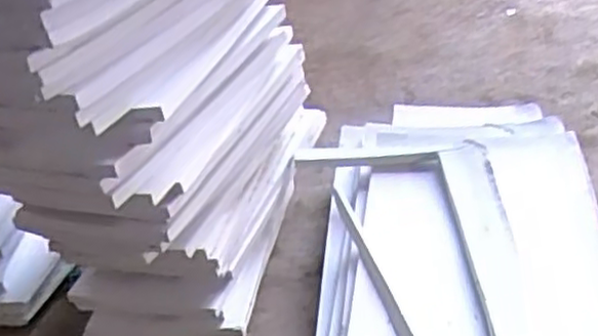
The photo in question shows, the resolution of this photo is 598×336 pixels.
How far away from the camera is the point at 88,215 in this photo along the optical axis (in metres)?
0.605

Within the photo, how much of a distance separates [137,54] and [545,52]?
2.525ft

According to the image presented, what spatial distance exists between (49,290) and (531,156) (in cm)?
52.4

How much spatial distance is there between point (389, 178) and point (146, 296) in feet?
0.906

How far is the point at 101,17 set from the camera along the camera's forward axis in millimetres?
491

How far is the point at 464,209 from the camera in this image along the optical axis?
687mm

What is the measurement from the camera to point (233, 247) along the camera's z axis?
69.3cm

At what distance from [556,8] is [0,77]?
102.5 centimetres

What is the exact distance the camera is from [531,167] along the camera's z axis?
0.721 m

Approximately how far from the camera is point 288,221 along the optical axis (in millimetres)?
852

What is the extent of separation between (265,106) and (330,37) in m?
0.518

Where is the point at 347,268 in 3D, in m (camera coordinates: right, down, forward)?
(0.044, 0.092, 0.672)

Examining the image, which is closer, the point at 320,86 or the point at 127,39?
the point at 127,39

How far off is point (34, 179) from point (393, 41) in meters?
0.791

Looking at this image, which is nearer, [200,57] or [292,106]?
[200,57]

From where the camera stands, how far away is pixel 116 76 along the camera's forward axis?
1.694 feet

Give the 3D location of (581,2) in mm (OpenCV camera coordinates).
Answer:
(483, -284, 1254)

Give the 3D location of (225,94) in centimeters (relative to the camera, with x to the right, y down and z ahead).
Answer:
(-6.4, -6.4, 64.8)

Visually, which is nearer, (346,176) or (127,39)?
(127,39)

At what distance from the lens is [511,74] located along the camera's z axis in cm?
107.7

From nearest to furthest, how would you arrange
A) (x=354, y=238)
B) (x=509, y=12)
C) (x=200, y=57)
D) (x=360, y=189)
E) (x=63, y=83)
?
1. (x=63, y=83)
2. (x=200, y=57)
3. (x=354, y=238)
4. (x=360, y=189)
5. (x=509, y=12)

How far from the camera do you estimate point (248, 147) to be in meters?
0.713

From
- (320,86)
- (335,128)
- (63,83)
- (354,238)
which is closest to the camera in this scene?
(63,83)
